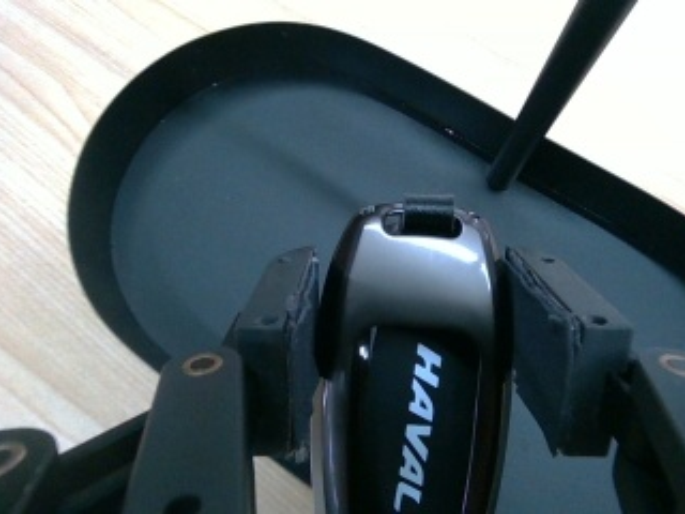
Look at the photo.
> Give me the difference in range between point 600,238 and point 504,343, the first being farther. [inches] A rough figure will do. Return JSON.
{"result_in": 4}
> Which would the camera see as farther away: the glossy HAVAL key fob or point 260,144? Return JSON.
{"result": "point 260,144"}
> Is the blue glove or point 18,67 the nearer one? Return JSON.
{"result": null}
